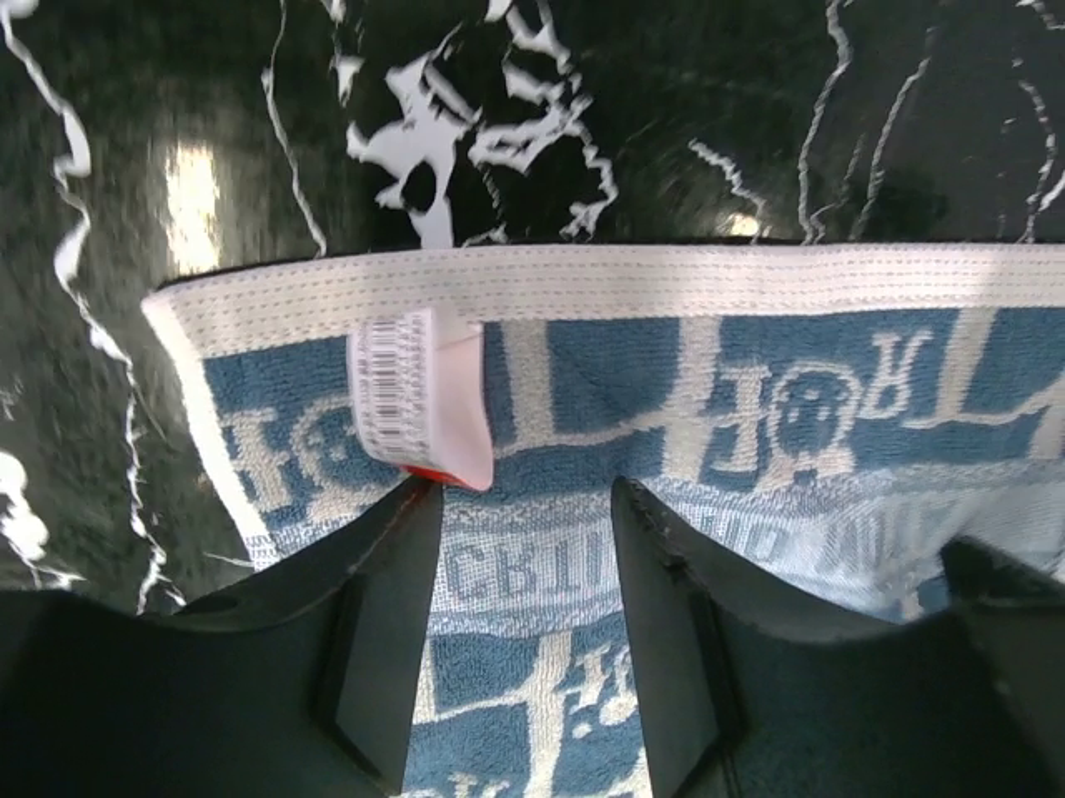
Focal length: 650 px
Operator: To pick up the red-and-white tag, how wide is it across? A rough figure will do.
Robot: 27 mm
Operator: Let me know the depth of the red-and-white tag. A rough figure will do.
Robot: 129 mm
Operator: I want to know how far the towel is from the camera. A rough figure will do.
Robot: 161 mm
